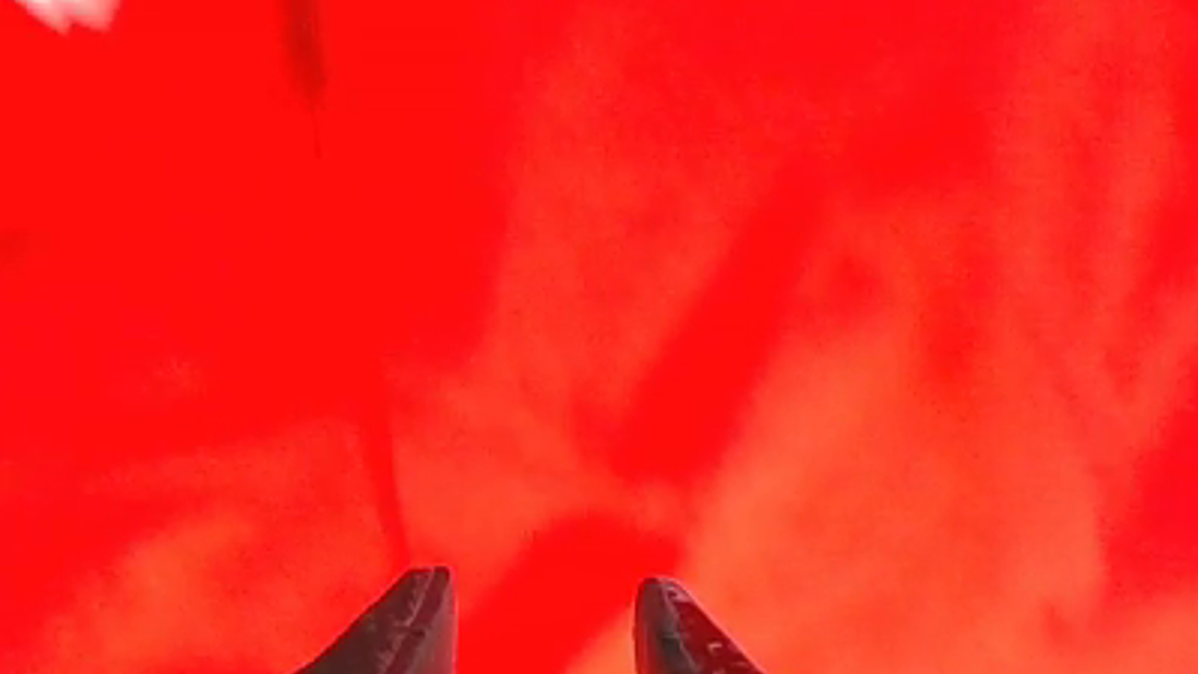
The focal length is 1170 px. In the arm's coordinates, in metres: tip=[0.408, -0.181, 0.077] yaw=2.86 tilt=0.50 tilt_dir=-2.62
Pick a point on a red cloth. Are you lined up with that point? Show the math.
Red cloth: at (897, 190)
Going straight down, the gripper lands at: (424, 414)
Gap right in the image ≈ 0.083 m
Gap up in the image ≈ 0.032 m
Image right, in the arm's axes = (cos(yaw), sin(yaw)) = (cos(2.86), sin(2.86)) = (-0.961, 0.278)
Image up, in the arm's axes = (-sin(yaw), cos(yaw)) = (-0.278, -0.961)
Move = gap right · image right + gap up · image up = 0.083 · (-0.961, 0.278) + 0.032 · (-0.278, -0.961) = (-0.089, -0.008) m
Target = tip + move = (0.408, -0.181) + (-0.089, -0.008) = (0.319, -0.189) m
Length of the move = √((-0.089)² + (-0.008)²) = 0.089 m
Lined up (within 0.02 m)? 0.089 ≥ 0.02, so no
